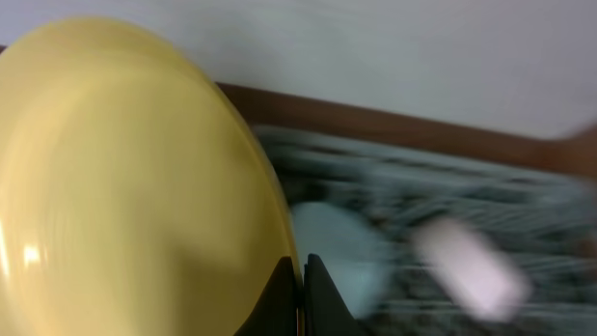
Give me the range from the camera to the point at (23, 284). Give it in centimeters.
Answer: 14.3 cm or so.
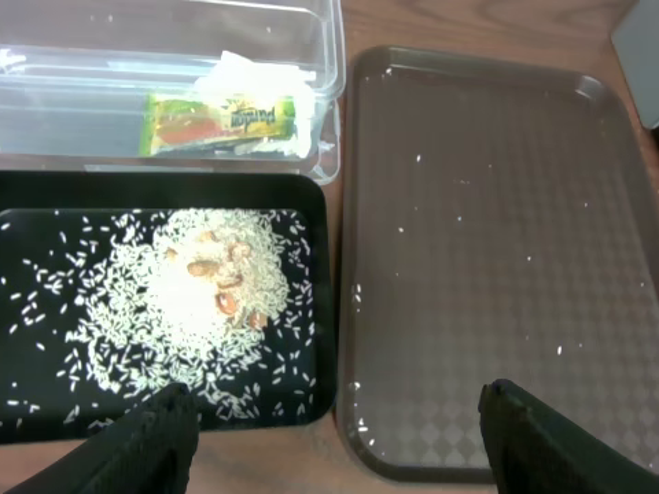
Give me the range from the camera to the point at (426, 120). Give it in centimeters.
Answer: 44.1 cm or so.
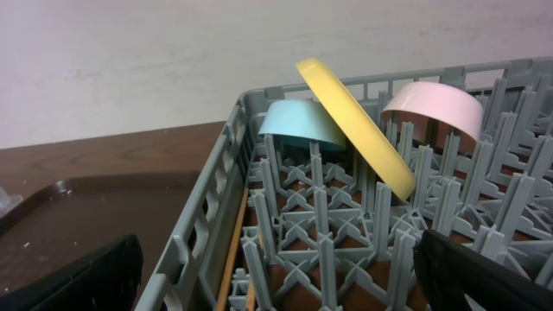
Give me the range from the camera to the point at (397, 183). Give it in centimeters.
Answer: 23.4 cm or so.
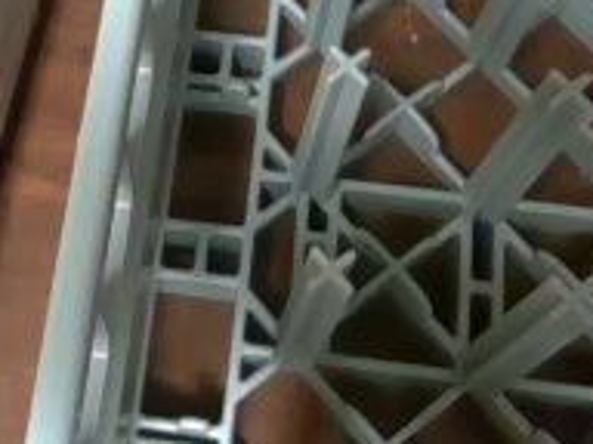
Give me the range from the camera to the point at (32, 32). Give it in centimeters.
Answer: 34.1 cm or so.
